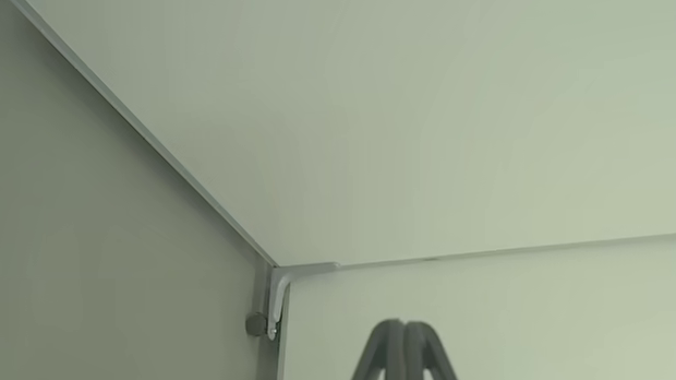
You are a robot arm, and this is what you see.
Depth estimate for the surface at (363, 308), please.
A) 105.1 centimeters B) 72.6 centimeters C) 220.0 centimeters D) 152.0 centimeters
A
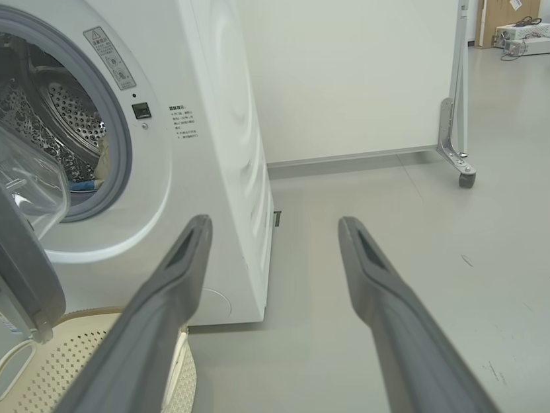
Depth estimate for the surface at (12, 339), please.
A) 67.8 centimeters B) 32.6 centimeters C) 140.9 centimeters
A
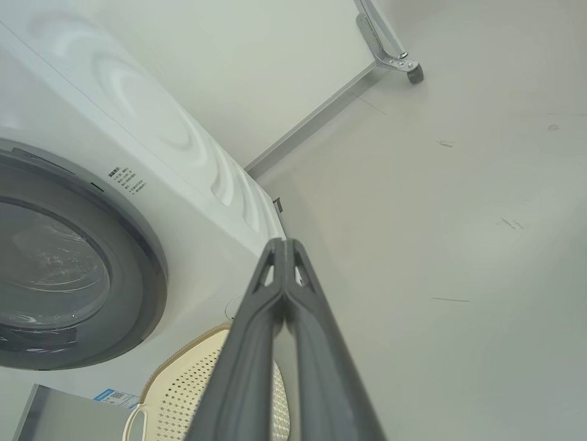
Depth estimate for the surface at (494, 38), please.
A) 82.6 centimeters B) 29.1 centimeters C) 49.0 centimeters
A
